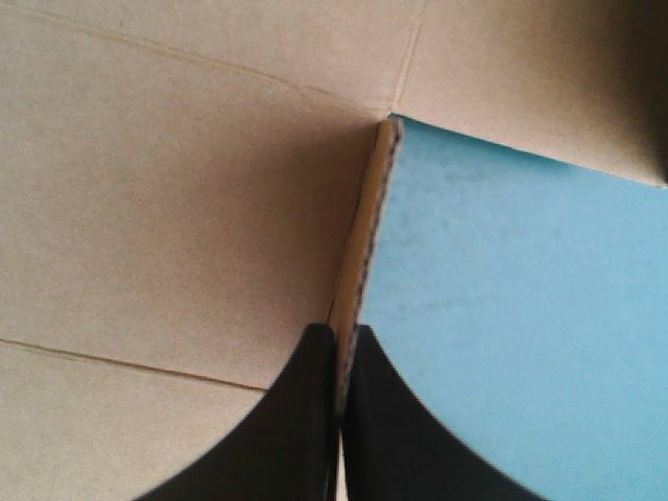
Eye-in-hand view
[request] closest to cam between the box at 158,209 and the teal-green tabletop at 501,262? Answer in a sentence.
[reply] Of the box at 158,209 and the teal-green tabletop at 501,262, the one in front from the camera's view is the box.
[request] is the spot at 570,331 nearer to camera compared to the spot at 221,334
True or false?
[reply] false
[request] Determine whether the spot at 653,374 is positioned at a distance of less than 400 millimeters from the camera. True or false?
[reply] true
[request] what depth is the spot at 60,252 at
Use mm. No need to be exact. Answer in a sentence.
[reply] From the viewpoint of this photo, the spot at 60,252 is 166 millimeters away.
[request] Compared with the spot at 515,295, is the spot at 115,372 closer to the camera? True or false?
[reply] true
